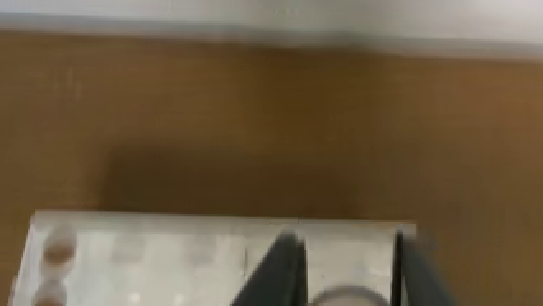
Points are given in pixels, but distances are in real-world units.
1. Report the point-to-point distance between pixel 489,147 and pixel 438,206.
approximately 57 mm
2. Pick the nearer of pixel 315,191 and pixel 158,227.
pixel 158,227
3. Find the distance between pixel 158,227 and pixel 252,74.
approximately 150 mm
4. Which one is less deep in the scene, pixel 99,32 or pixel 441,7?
pixel 441,7
